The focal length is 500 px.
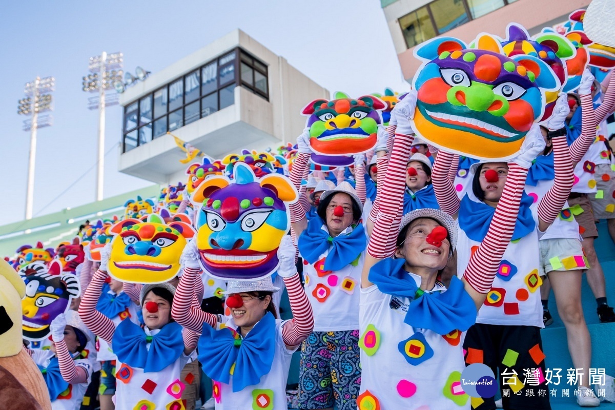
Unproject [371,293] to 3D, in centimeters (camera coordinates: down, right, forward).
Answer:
(39, 28, 217)

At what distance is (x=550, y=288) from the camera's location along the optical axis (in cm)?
358

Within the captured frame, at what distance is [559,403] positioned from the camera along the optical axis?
109 inches

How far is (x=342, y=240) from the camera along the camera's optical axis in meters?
3.12

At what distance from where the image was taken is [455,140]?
2.03 meters

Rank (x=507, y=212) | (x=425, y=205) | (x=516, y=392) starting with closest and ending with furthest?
(x=507, y=212), (x=516, y=392), (x=425, y=205)

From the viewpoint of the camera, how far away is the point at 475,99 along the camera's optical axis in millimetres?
1976

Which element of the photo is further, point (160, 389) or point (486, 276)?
point (160, 389)

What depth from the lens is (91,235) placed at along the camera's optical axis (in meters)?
7.12

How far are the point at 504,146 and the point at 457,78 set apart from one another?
13.4 inches

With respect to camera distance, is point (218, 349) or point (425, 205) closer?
point (218, 349)

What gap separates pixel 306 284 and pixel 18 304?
6.83 feet

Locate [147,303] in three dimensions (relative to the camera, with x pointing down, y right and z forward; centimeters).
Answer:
(62, -101, 316)

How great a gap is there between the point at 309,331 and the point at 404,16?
11.9 metres

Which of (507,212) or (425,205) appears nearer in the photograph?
(507,212)

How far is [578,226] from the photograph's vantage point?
305 cm

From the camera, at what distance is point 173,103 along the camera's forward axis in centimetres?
1560

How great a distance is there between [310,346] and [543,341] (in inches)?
59.0

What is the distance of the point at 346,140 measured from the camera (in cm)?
362

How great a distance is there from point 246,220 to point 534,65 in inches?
60.9

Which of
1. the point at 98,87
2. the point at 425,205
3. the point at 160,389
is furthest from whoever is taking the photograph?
the point at 98,87

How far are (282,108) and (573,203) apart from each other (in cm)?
1194

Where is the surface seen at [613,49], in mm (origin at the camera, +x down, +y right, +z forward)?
(-1192, 2346, 3809)
